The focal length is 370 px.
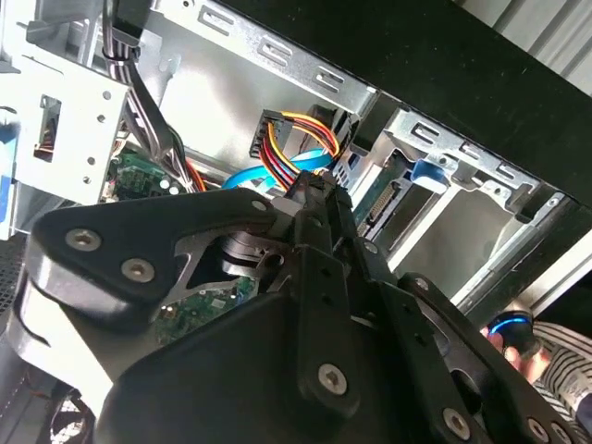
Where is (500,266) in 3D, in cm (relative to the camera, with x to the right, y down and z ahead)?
(11.0, 2.5, 19.3)

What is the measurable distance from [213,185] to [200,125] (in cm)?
5.3

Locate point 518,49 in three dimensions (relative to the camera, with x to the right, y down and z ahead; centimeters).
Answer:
(8.1, -6.2, 13.1)

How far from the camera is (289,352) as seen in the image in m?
0.069

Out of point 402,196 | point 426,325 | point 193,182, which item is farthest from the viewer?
point 193,182

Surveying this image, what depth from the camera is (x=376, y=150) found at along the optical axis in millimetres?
194

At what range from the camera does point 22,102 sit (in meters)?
0.140

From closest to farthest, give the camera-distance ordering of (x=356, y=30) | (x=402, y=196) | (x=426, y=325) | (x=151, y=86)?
(x=426, y=325)
(x=356, y=30)
(x=402, y=196)
(x=151, y=86)

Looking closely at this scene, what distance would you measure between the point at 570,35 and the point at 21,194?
0.399 meters

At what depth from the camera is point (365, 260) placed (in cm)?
11.9

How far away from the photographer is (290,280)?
0.090 meters

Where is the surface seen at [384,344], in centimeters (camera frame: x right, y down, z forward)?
(2.1, 3.0, 8.7)

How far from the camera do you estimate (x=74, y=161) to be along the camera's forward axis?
6.07 inches

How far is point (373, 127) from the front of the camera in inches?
5.83

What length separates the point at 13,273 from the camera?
0.280m

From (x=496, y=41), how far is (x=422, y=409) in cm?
12.6

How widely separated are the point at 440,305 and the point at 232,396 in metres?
0.075

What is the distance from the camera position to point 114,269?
6.8 cm

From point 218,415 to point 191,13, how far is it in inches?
4.76

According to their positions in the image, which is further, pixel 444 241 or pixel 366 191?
pixel 444 241

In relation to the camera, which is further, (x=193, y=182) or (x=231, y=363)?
(x=193, y=182)

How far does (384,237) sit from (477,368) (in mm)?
107
